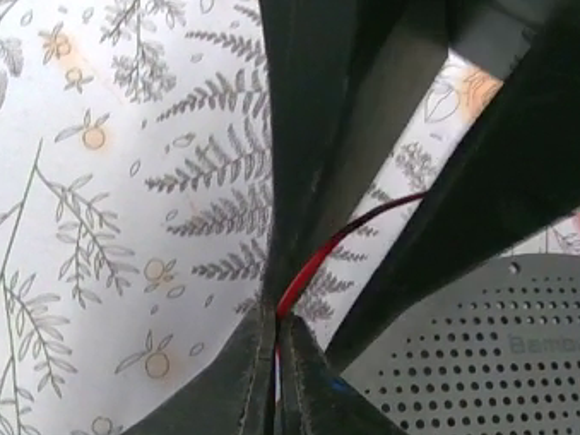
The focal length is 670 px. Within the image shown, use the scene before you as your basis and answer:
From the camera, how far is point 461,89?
31.6 centimetres

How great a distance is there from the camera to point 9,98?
0.812 feet

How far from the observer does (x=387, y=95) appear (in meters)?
0.121

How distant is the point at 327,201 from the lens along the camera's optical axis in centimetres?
12.8

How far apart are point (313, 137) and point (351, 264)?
0.151 metres

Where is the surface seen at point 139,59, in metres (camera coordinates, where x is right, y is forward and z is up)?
(-0.060, 0.271, 0.063)

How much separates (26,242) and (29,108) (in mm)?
53

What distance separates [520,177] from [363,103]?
0.029m

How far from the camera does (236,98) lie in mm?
277

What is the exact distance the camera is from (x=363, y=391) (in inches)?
6.81

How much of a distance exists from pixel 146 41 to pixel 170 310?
4.44 inches

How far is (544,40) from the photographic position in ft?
0.235

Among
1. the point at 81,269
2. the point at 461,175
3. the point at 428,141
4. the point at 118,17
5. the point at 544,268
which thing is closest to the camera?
the point at 461,175

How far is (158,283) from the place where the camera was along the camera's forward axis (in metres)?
0.236

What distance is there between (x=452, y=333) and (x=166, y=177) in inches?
4.84

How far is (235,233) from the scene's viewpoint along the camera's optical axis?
9.96 inches

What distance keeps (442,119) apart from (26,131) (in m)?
0.176

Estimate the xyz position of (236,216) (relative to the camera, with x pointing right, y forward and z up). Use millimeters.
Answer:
(-20, 256, 0)

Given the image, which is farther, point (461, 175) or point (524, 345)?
point (524, 345)

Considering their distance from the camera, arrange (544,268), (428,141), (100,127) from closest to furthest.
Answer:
1. (544,268)
2. (100,127)
3. (428,141)

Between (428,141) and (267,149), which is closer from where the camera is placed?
(267,149)

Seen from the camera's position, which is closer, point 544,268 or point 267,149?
point 544,268

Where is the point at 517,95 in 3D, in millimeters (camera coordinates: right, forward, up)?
(28, 82, 15)
